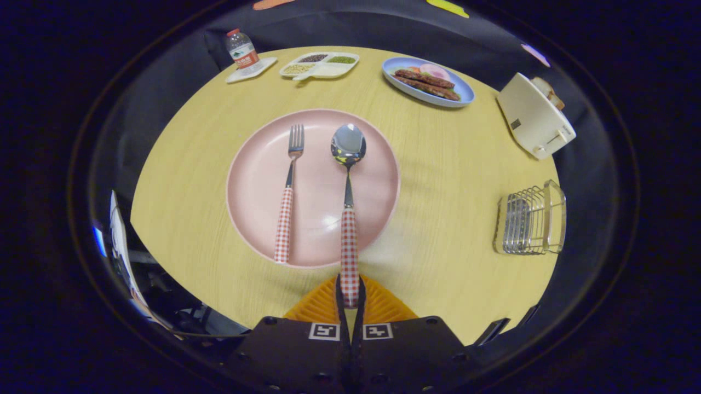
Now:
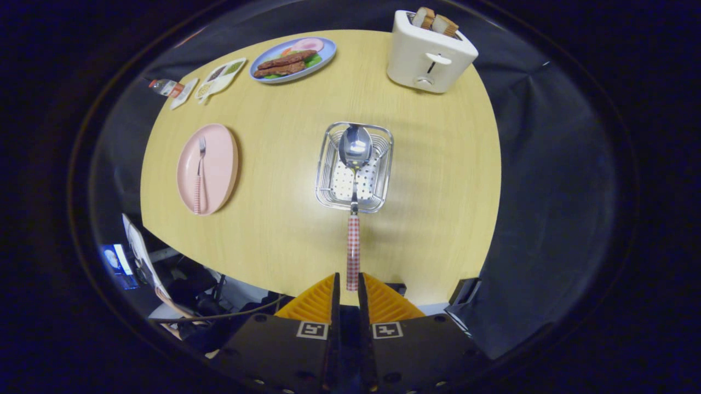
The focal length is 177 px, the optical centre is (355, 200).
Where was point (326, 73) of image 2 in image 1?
[467, 113]
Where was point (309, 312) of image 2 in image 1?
on the gripper
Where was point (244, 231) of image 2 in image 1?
hidden
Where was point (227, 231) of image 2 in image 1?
hidden
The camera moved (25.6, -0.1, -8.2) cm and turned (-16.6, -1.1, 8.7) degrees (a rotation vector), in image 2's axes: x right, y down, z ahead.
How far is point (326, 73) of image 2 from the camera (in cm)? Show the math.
Same point in image 1: (467, 113)
Lens distortion: too large to triangulate
Depth by eye ≈ 26.7 cm
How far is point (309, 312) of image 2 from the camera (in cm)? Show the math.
Same point in image 1: it moves with the camera, so can't triangulate
Depth by eye ≈ 8.1 cm
